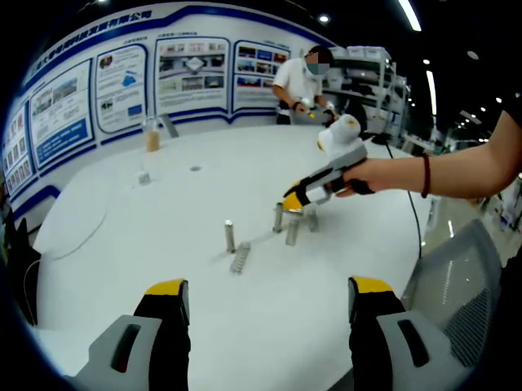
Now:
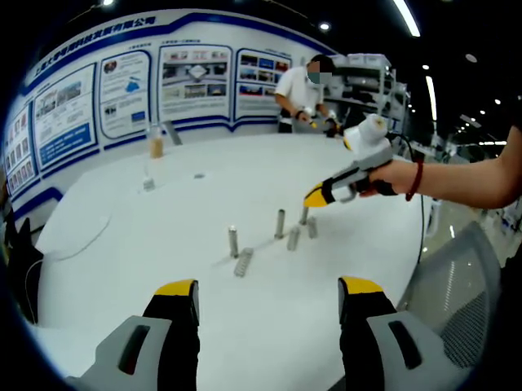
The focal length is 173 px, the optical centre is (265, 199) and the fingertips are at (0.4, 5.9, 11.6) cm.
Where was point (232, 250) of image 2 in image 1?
[228, 245]
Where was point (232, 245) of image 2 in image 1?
[229, 240]
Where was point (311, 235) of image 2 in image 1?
[311, 229]
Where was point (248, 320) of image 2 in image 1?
[246, 318]
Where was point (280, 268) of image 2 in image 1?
[279, 263]
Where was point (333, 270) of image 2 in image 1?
[334, 265]
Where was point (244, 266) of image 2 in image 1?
[242, 262]
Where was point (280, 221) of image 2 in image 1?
[278, 214]
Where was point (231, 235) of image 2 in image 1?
[227, 230]
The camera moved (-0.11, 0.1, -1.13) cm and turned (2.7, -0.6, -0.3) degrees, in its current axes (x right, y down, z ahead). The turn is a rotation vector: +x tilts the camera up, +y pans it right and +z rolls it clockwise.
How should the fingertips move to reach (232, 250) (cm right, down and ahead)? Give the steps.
Match in image 1: (228, 245)
Lens distortion: small
Corrected for the turn = (228, 245) rotated by (-2.7, 0.6, 0.3) degrees = (229, 254)
Parallax in y = 254 − 250 = 4 px, too small to triangulate
Depth by eye ≈ 26.0 cm
Right of the camera ≈ -5.2 cm
Down from the camera ≈ 8.0 cm
Offset = (right, down, depth) − fingertips = (-5.2, 8.0, 26.0) − (0.4, 5.9, 11.6) = (-5.6, 2.1, 14.4) cm
Would closing now pinch that exact spot? no
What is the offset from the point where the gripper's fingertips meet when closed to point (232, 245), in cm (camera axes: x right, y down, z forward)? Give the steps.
Match in image 1: (229, 240)
Lens distortion: small
Corrected for the turn = (229, 240) rotated by (-2.7, 0.6, 0.3) degrees = (230, 248)
Parallax in y = 248 − 245 = 3 px, too small to triangulate
Depth by eye ≈ 25.3 cm
Right of the camera ≈ -4.9 cm
Down from the camera ≈ 7.0 cm
Offset = (right, down, depth) − fingertips = (-4.9, 7.0, 25.3) − (0.4, 5.9, 11.6) = (-5.3, 1.1, 13.7) cm
Would closing now pinch that exact spot? no
